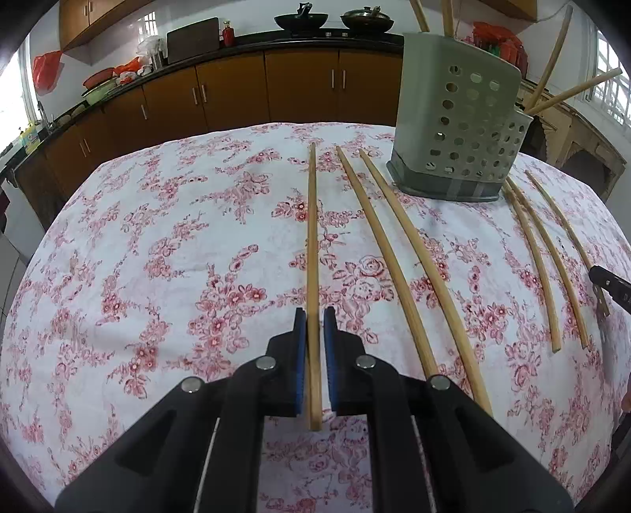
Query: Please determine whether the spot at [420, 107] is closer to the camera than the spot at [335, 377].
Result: No
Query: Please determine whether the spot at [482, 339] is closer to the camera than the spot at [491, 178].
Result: Yes
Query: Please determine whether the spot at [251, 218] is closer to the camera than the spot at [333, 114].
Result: Yes
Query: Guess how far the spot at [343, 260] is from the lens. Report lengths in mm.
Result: 159 millimeters
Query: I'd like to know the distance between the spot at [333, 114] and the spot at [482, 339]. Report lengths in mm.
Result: 1388 millimeters
